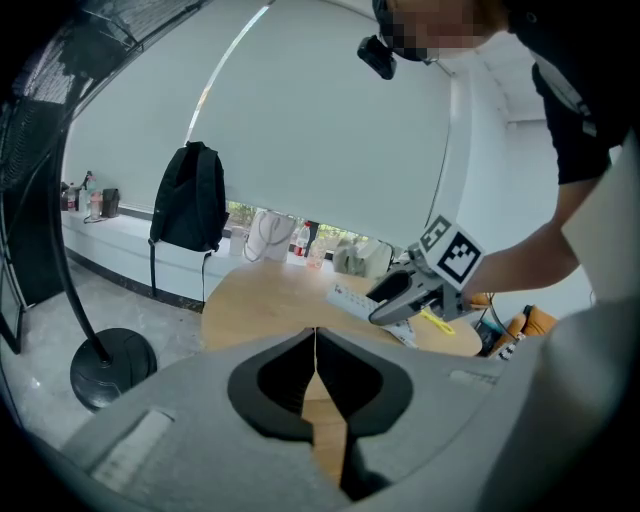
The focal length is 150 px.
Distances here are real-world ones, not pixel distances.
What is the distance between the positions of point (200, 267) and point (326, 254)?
30.55 inches

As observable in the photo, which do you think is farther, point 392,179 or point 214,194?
point 392,179

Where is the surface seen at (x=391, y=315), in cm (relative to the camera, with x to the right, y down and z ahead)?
(11.1, 9.4, 20.3)

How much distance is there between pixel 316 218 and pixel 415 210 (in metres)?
0.804

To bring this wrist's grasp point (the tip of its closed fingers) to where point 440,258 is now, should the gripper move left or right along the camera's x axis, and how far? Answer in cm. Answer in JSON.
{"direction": "right", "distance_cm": 14.1}

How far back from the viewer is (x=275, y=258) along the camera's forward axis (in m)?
0.687

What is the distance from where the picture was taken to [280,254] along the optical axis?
2.259ft

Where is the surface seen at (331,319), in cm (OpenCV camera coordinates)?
(3.5, 16.7, 35.9)

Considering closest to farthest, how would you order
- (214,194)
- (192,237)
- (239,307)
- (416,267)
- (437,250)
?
(437,250), (416,267), (239,307), (214,194), (192,237)

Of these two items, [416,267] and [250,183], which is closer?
[416,267]

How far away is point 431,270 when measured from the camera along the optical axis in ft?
0.608

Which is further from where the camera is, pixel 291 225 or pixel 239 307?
pixel 291 225

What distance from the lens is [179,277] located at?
2.010ft

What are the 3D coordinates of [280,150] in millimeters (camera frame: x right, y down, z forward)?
(-201, -560, 718)

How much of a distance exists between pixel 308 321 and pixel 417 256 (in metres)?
0.263

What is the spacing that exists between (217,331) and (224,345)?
1.34 inches

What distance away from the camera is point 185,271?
61.1cm

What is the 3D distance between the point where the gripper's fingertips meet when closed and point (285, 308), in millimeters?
270

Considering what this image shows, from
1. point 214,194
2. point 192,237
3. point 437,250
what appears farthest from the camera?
point 192,237

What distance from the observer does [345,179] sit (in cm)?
85.3

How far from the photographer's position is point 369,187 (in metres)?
0.905

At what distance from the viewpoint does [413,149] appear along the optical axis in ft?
2.874

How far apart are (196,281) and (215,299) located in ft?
1.696

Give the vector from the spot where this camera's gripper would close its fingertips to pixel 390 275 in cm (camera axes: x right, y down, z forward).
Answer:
(12.8, -1.2, 15.2)

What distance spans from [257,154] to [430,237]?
86.9cm

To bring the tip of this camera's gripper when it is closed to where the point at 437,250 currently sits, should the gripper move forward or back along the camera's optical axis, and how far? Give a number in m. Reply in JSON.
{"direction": "forward", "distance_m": 0.046}

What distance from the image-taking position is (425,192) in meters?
1.014
